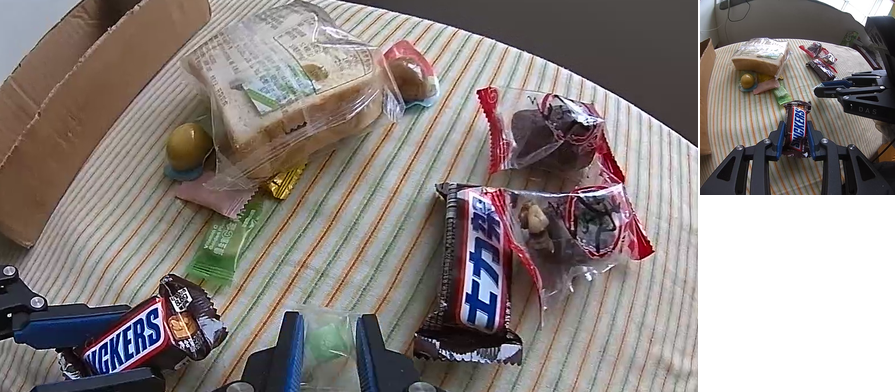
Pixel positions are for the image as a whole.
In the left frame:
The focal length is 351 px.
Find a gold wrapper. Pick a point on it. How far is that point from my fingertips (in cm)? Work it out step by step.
Where the fingertips would meet: at (329, 332), depth ≈ 12.9 cm
Gold wrapper: at (287, 180), depth ≈ 16.8 cm
Forward = object depth - fingertip depth = 16.8 - 12.9 = 3.9 cm
Right of the fingertips ≈ -2.0 cm
Down from the fingertips ≈ -6.4 cm
Total distance = √(forward² + right² + down²) = √(3.9² + (-2.0)² + (-6.4)²) = 7.8 cm
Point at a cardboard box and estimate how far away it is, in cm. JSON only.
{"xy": [78, 103], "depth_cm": 17.5}
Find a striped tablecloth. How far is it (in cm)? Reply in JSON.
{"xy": [609, 388], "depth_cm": 10.2}
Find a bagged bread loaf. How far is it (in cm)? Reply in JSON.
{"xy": [289, 92], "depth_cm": 13.9}
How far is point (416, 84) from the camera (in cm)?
16.9
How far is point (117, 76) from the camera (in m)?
0.197
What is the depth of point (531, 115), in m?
0.135
